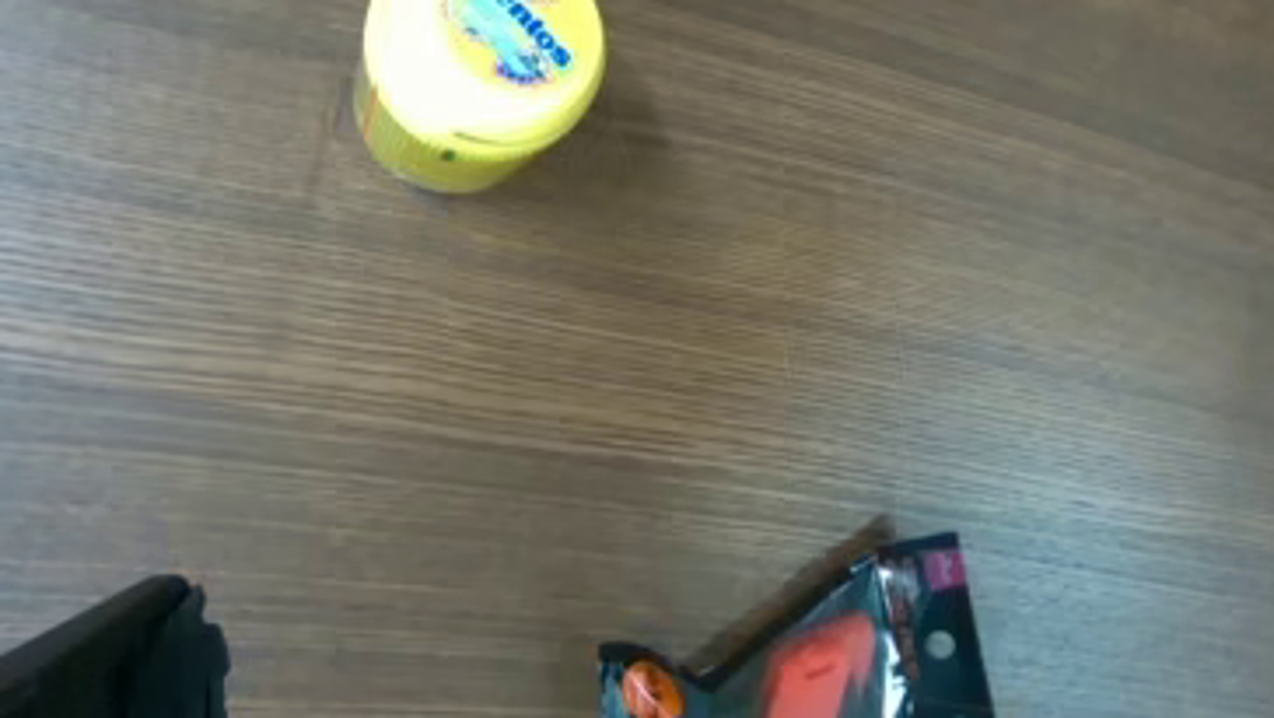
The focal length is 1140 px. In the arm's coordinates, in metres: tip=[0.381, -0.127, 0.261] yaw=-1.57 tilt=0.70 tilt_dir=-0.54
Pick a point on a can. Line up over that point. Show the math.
Can: pixel (484, 26)
Where the gripper would land: (421, 450)
Offset right in the image ≈ -0.002 m
Offset up in the image ≈ 0.104 m
Image right, in the arm's axes = (cos(yaw), sin(yaw)) = (cos(-1.57), sin(-1.57)) = (0.001, -1.000)
Image up, in the arm's axes = (-sin(yaw), cos(yaw)) = (1.000, 0.001)
Move = offset right · image right + offset up · image up = -0.002 · (0.001, -1.000) + 0.104 · (1.000, 0.001) = (0.104, 0.002) m
New position = tip + move = (0.381, -0.127) + (0.104, 0.002) = (0.485, -0.125) m
Length of the move = √(0.104² + 0.002²) = 0.104 m
Lined up already (within 0.02 m)? 0.104 ≥ 0.02, so no
